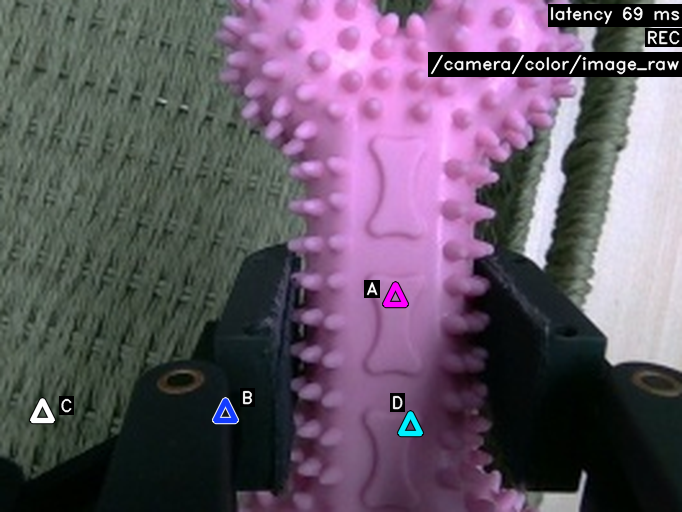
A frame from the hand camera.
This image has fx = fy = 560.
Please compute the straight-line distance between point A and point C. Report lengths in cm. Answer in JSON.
{"answer_cm": 20.3}
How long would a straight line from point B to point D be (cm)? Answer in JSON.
{"answer_cm": 2.4}
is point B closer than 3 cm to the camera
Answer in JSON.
{"answer": false}
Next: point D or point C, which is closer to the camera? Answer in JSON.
{"answer": "point D"}
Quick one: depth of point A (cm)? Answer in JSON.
{"answer_cm": 7.2}
